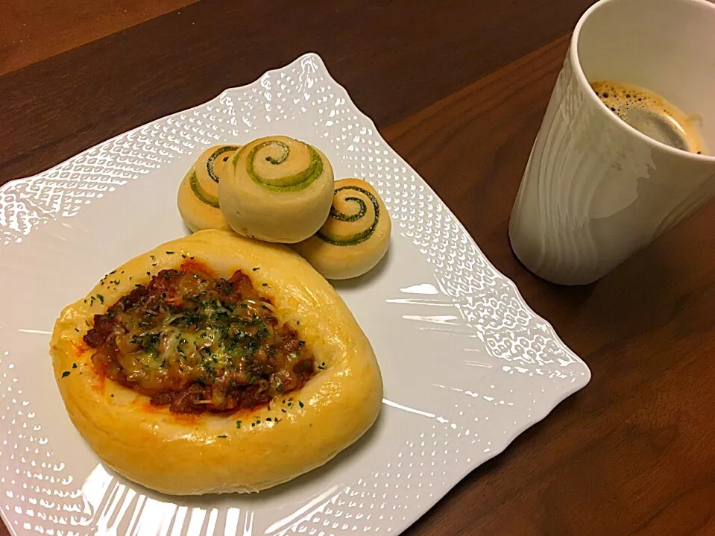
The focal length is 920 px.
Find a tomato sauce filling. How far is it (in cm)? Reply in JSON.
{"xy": [200, 343], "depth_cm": 36.7}
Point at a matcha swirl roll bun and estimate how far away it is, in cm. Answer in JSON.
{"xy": [276, 191], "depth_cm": 37.5}
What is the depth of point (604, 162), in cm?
35.8
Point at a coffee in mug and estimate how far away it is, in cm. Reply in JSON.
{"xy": [651, 115], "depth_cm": 40.5}
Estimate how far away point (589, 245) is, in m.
0.403
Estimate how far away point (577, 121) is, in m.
0.358
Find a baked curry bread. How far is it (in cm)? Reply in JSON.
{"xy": [203, 346], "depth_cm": 36.7}
